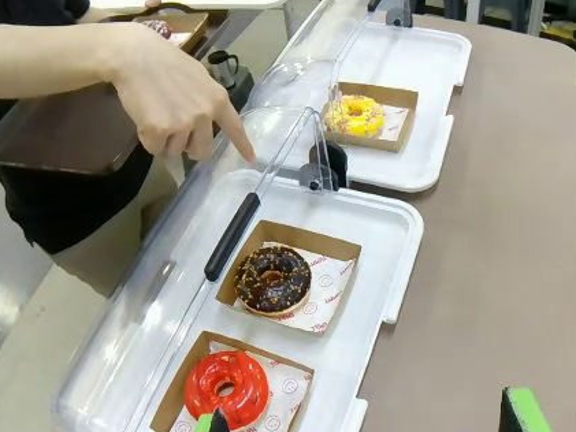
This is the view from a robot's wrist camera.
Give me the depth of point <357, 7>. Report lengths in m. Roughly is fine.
Looks like 0.69 m.
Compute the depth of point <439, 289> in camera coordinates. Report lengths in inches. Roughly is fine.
Maybe 23 in.
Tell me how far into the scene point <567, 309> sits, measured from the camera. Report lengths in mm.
It's 546 mm away.
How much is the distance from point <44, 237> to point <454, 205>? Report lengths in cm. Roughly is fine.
The distance is about 75 cm.
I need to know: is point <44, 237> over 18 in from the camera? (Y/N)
Y
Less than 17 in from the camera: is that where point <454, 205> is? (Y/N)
N
